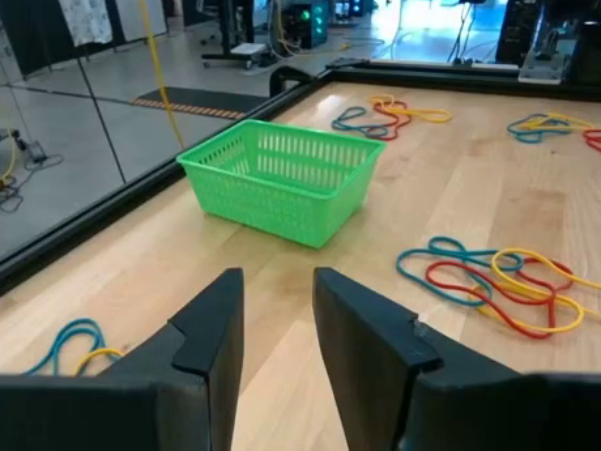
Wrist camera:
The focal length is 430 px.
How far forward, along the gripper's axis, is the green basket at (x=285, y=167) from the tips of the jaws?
32.9 cm
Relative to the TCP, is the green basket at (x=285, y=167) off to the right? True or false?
True
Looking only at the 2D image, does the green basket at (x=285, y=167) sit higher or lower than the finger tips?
Higher
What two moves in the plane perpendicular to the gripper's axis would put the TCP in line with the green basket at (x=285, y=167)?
Right 3.6 cm and down 4.3 cm
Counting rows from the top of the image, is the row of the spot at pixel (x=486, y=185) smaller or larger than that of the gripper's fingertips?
Smaller
